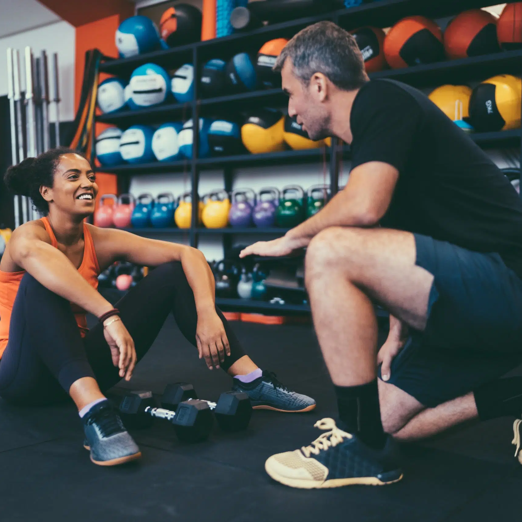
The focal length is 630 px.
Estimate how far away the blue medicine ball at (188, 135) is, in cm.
451.6
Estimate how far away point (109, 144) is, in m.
4.992
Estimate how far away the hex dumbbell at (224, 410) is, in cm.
167.8
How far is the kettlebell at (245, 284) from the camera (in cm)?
427.7
